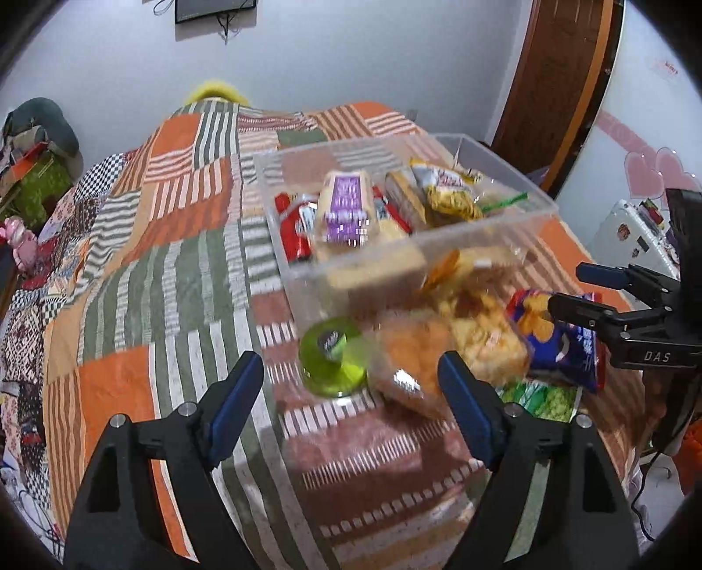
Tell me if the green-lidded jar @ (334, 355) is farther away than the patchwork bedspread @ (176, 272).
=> no
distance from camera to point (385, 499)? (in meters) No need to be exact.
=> approx. 0.12 meters
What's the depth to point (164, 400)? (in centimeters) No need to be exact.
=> approx. 16 centimeters
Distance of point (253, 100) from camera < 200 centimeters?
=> yes
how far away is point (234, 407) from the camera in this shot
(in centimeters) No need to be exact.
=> approx. 8 centimeters
